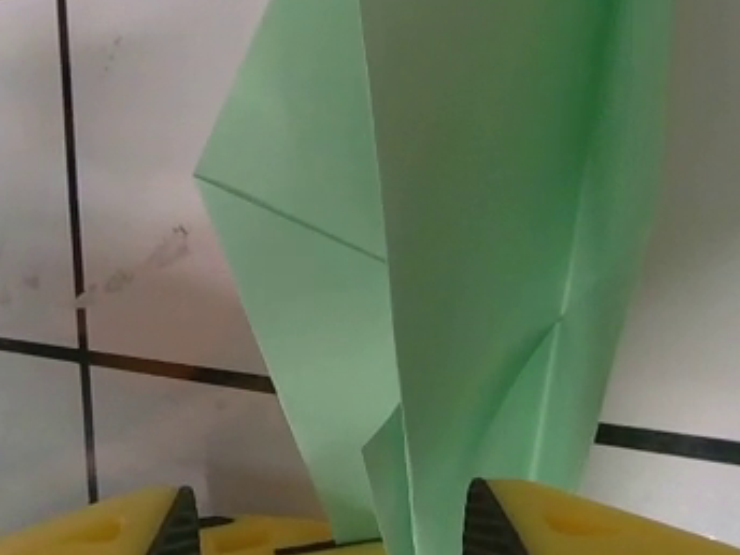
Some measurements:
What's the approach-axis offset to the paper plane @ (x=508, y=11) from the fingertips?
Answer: 7.3 centimetres
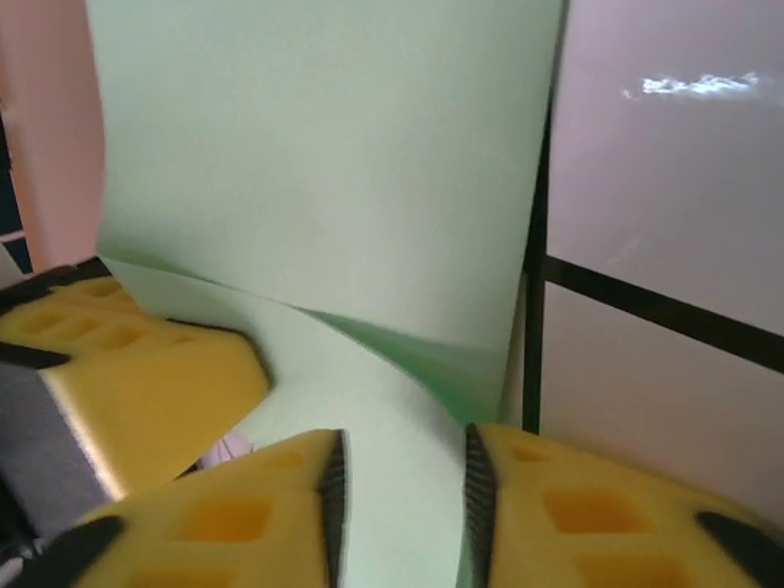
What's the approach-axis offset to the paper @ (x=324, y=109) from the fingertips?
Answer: 3.3 centimetres
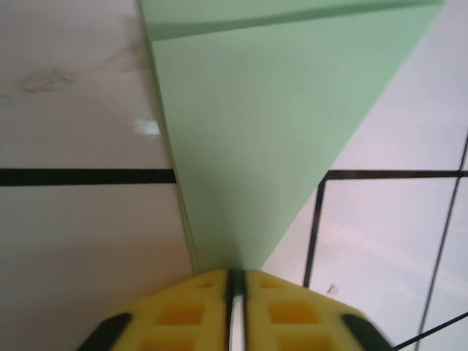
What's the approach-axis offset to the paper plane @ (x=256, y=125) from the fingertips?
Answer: 1.5 centimetres
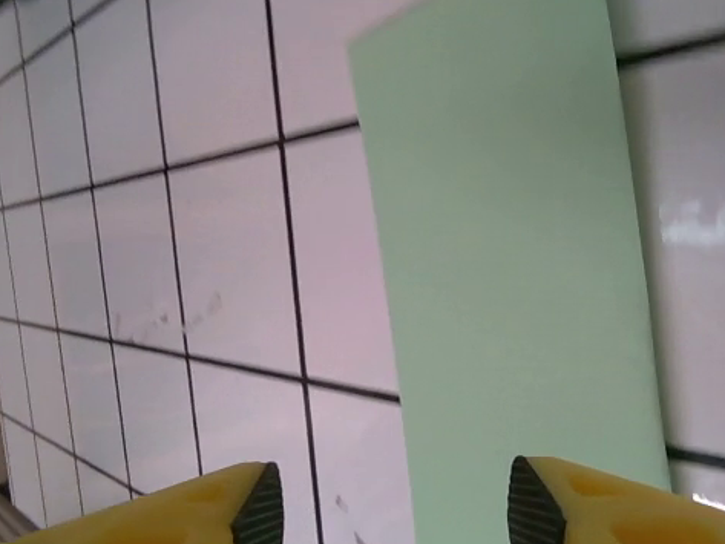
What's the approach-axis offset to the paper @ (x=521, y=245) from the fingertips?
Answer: 9.4 centimetres
